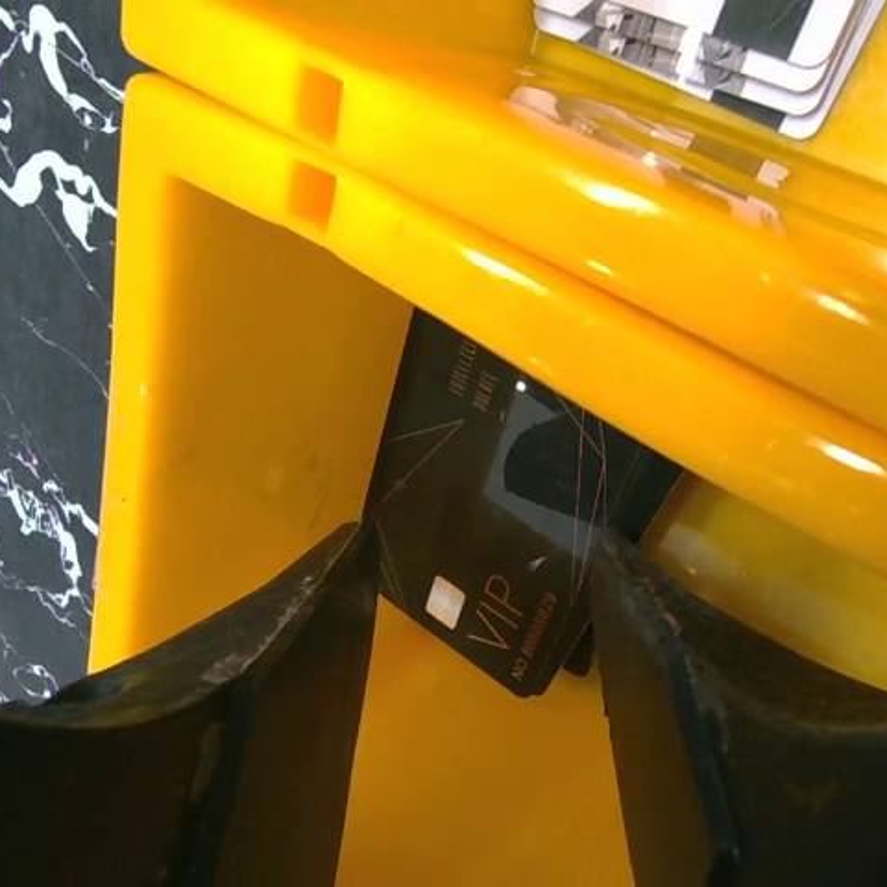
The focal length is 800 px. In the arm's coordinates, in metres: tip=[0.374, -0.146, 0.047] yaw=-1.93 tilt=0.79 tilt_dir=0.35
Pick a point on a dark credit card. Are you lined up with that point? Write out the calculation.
Dark credit card: at (509, 475)
Spot straight below the gripper: (524, 517)
Error right in the image ≈ -0.004 m
Error up in the image ≈ 0.008 m
Image right, in the arm's axes = (cos(yaw), sin(yaw)) = (cos(-1.93), sin(-1.93)) = (-0.352, -0.936)
Image up, in the arm's axes = (-sin(yaw), cos(yaw)) = (0.936, -0.352)
Move = error right * image right + error up * image up = -0.004 * (-0.352, -0.936) + 0.008 * (0.936, -0.352) = (0.009, 0.001) m
Target = tip + move = (0.374, -0.146) + (0.009, 0.001) = (0.383, -0.145) m
Length of the move = sqrt(0.009^2 + 0.001^2) = 0.009 m
Lined up (within 0.02 m)? 0.009 < 0.02, so yes
